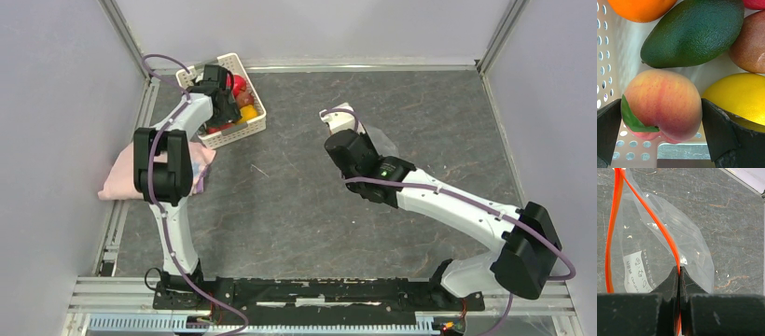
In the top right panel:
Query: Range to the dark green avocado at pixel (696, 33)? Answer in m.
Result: 0.112 metres
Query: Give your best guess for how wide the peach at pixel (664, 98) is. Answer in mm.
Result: 66 millimetres
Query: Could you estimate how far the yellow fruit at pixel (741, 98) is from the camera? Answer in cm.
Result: 13.1 centimetres
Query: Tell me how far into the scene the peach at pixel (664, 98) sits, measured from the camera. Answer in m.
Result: 0.112 metres
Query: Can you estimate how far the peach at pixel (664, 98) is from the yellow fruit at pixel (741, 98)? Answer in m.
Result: 0.077 metres
